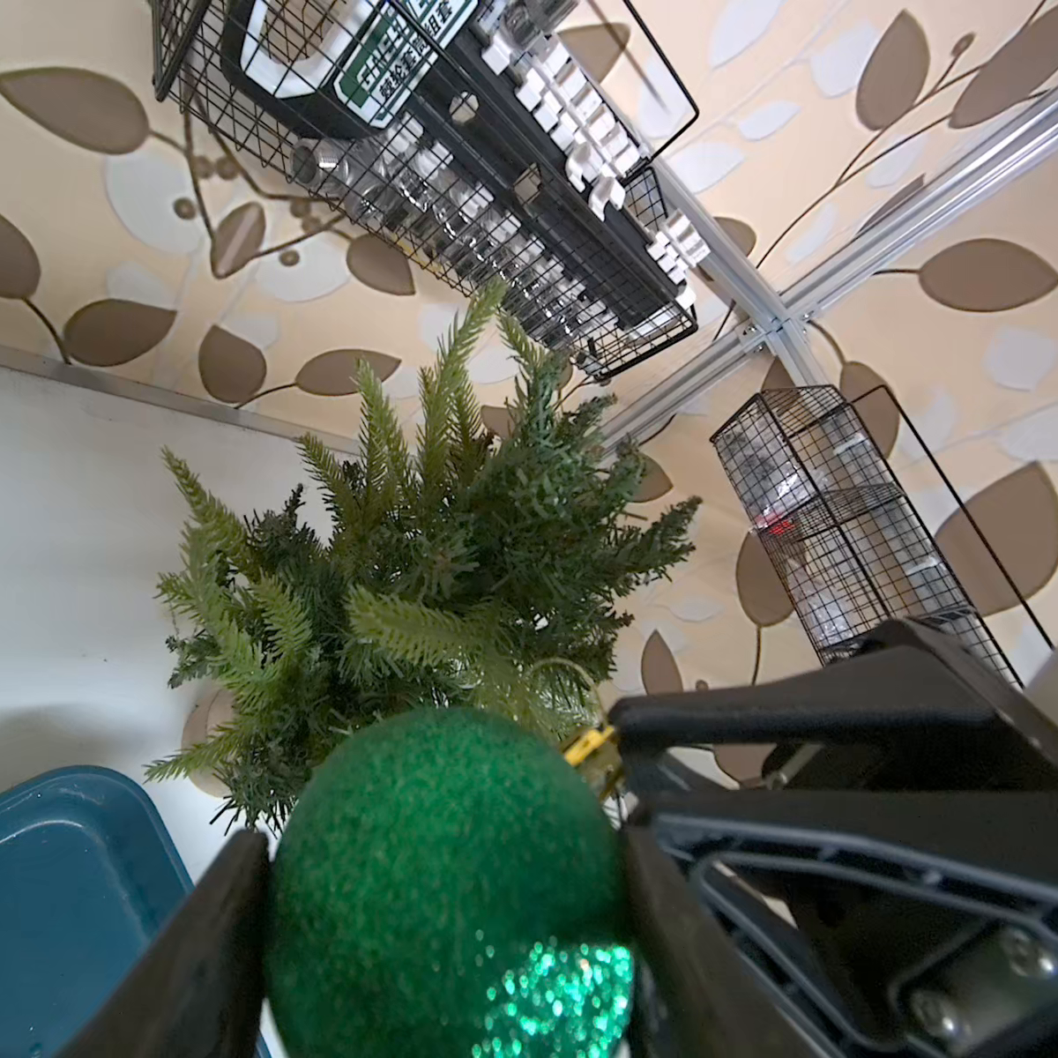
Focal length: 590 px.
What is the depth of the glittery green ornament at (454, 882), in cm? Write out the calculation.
True size ≈ 4.7 cm
Edges: (270, 882), (623, 882)
Size in pixels = 623 - 270 = 353 px
Distance = focal length · true size / size in pixels = 590 · 4.7 / 353 = 7.9 cm
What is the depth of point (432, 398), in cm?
27.6
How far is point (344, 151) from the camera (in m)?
0.28
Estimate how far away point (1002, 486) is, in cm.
59.0
